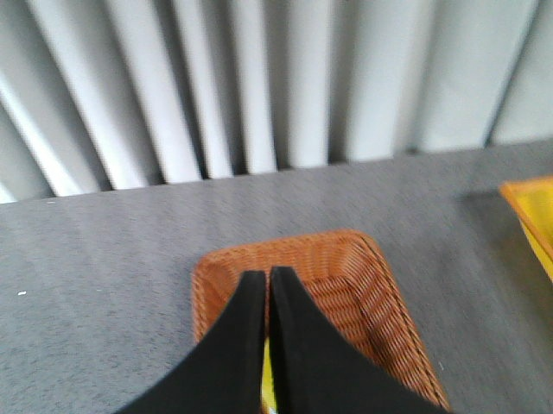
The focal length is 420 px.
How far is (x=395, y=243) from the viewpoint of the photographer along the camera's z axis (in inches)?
25.43

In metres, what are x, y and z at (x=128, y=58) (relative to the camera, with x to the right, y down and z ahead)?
(-0.205, -0.179, 0.588)

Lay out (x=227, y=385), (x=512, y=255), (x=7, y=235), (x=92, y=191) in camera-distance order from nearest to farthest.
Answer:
(x=227, y=385) → (x=512, y=255) → (x=7, y=235) → (x=92, y=191)

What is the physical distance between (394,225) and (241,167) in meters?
0.29

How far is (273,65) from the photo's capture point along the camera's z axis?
0.64 m

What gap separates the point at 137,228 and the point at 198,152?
0.530 feet

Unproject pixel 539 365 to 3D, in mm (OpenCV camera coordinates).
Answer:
(309, 209, 502)

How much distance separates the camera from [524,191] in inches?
24.56

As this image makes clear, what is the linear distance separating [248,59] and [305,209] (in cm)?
25.2

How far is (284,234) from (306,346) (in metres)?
0.59

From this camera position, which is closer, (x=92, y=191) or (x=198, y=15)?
(x=198, y=15)

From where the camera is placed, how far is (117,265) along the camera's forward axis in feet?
2.06

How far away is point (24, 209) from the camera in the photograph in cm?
71.7

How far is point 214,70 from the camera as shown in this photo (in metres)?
0.62

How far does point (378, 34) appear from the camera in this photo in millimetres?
605

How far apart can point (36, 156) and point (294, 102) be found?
411 mm

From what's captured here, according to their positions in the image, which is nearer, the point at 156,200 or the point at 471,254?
the point at 471,254

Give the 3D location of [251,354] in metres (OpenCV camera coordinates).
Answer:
(-0.004, 0.028, 0.073)

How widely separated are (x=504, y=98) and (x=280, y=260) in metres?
0.49

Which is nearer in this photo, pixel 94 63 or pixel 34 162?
pixel 94 63

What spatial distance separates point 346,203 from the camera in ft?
2.32

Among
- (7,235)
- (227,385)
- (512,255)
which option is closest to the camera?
(227,385)

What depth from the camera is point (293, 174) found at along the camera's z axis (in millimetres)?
754
